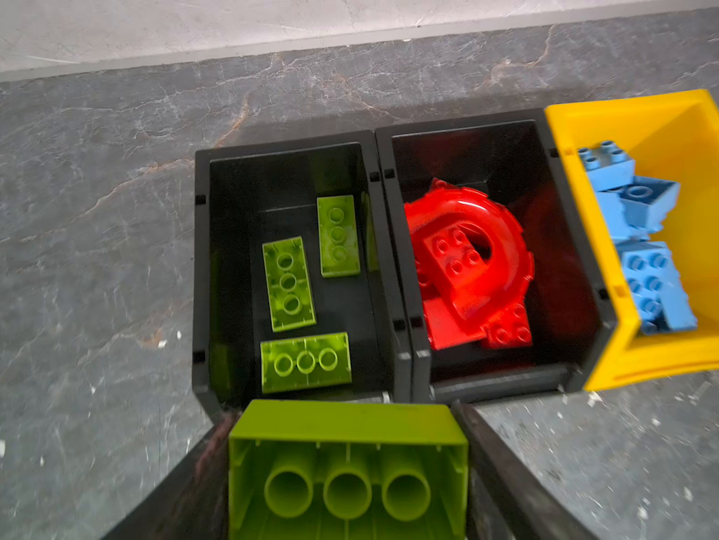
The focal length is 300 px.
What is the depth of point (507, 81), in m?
0.313
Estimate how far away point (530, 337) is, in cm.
22.2
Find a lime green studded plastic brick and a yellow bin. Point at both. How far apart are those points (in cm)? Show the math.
Lime green studded plastic brick: pixel (289, 289), depth ≈ 23.1 cm
Yellow bin: pixel (654, 133), depth ≈ 23.5 cm
Gap across the image ≈ 30.6 cm
Depth gap = 23.5 - 23.1 = 0.4 cm
Straight-line distance = sqrt(gap across the image^2 + depth gap^2) = sqrt(30.6^2 + 0.4^2) = 30.6 cm
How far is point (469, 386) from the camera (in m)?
0.194
